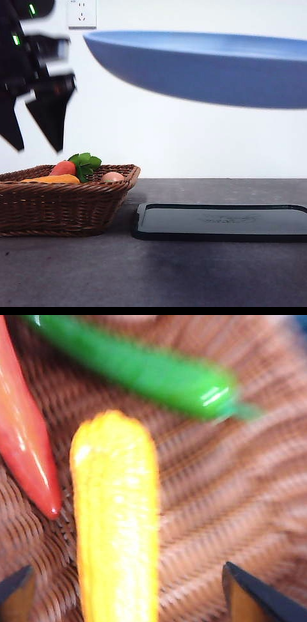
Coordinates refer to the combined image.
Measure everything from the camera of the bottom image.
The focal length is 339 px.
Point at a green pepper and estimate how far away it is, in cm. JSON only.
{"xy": [147, 370], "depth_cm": 20.8}
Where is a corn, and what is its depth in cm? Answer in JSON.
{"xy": [115, 537], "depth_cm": 17.3}
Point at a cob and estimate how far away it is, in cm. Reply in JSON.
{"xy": [124, 611], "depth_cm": 17.0}
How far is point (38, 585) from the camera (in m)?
0.18
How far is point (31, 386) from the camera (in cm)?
22.9
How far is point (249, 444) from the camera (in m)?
0.22
